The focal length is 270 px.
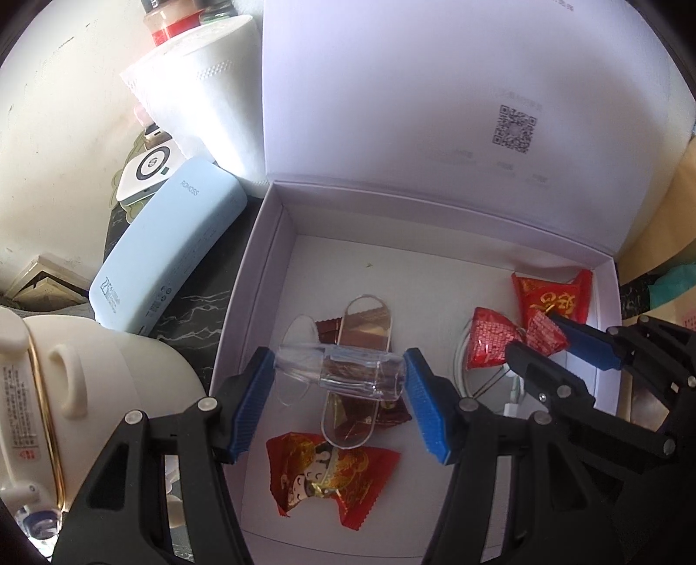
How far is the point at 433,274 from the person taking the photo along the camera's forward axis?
15.9 centimetres

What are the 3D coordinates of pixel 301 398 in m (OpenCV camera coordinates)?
(-0.021, 0.068, 0.140)

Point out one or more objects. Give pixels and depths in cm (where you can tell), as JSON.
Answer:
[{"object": "box", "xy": [279, 244], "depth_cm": 14.4}, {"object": "coiled cable", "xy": [461, 370]}, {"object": "power bank", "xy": [170, 244], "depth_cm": 14.9}, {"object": "paper roll", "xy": [205, 87], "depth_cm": 8.9}, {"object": "kettle", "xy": [109, 383]}, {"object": "table", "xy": [196, 304], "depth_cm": 16.5}]

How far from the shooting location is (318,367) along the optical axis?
0.355 ft

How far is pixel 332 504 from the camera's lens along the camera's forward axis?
0.385 feet

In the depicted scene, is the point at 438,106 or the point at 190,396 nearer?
the point at 438,106

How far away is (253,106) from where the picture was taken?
107 mm

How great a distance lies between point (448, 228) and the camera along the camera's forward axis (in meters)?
0.131

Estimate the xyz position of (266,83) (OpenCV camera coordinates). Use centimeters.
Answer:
(-3.1, -8.4, 8.9)

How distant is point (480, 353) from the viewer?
12.7 cm

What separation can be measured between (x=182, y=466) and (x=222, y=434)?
0.060 feet

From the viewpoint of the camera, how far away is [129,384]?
0.244 ft

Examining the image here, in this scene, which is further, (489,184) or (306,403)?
(306,403)

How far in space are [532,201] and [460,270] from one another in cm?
6.9

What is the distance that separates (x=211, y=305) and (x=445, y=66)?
0.607 ft

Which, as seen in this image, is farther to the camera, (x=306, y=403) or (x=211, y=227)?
(x=211, y=227)

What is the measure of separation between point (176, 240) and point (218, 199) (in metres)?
0.039

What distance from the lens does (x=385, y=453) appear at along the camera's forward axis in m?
0.124
